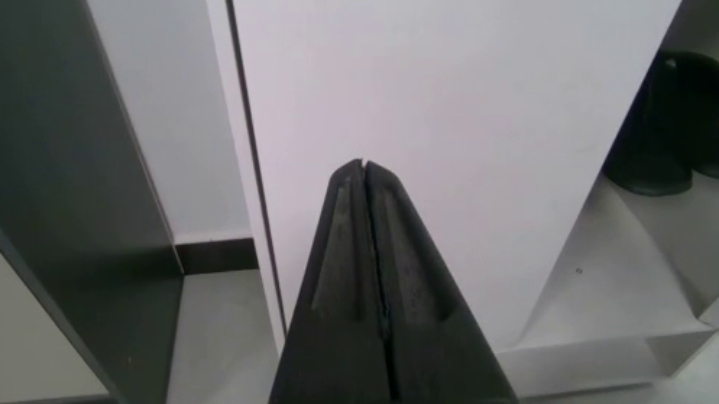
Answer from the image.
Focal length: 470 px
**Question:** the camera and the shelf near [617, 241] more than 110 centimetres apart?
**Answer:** no

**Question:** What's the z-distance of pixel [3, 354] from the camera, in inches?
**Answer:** I'd say 16.9 inches.

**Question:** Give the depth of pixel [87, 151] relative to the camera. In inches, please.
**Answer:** Depth: 18.8 inches.

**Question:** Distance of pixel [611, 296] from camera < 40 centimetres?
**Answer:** no

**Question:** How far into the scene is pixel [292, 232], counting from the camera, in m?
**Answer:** The camera is 0.361 metres from pixel [292, 232].

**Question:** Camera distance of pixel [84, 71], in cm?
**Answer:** That's 48.3 centimetres.

